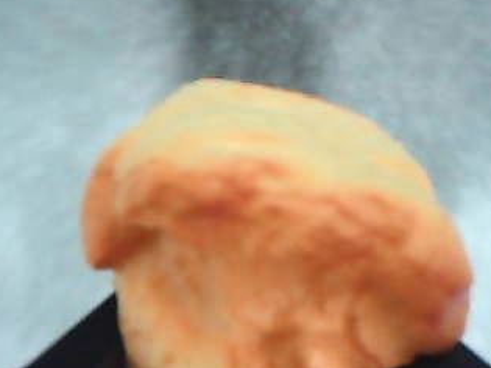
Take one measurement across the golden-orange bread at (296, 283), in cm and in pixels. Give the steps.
Actual span ≈ 4.3 cm
Edges: (114, 283), (471, 283)
Span in pixels = 471 - 114 = 357 px
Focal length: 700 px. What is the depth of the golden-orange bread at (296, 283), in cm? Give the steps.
Depth = focal length * actual span / span in pixels = 700 * 4.3 / 357 = 8.4 cm
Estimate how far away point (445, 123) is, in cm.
13.4
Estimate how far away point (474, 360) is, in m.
0.085
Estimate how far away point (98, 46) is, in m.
0.130
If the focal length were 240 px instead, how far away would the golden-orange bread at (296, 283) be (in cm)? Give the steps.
Depth = focal length * actual span / span in pixels = 240 * 4.3 / 357 = 2.9 cm
